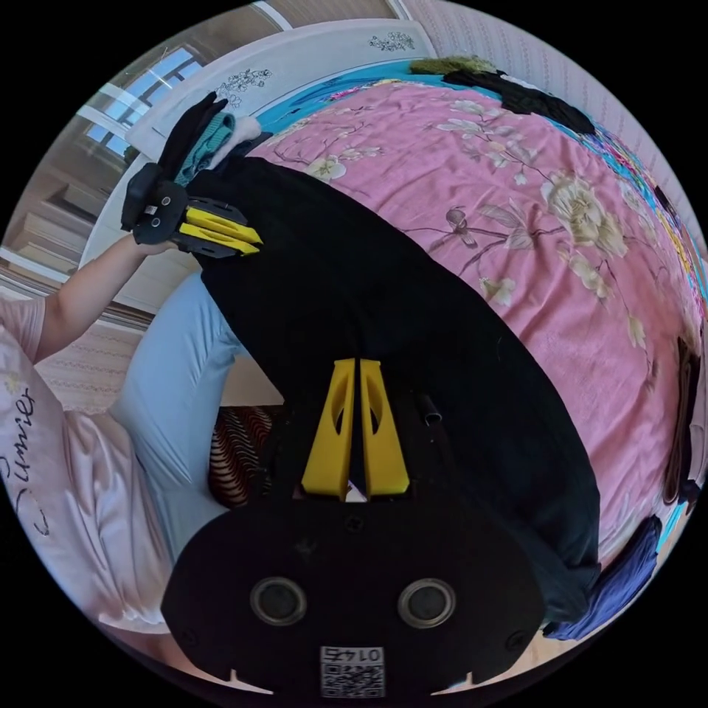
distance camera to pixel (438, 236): 18.9 cm.
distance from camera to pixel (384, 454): 6.8 cm.
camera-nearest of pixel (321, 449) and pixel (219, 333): Pixel (321, 449).
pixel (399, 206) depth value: 20.5 cm.
